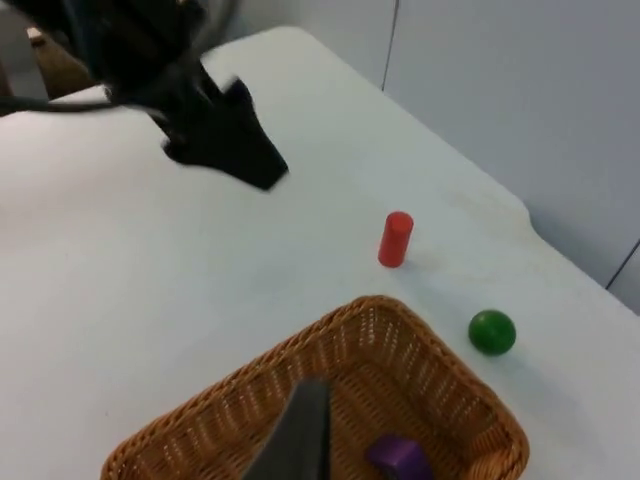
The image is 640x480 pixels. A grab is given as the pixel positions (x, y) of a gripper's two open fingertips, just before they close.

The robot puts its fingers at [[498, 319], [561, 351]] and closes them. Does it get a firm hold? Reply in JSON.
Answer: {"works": false, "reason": "slips"}

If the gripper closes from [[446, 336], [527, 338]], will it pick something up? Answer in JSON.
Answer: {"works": true}

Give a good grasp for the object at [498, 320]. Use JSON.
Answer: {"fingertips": [[457, 323], [519, 355]]}

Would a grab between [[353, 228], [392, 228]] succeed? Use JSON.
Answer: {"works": false, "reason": "finger_hits_object"}

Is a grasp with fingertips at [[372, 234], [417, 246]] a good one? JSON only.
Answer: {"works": true}

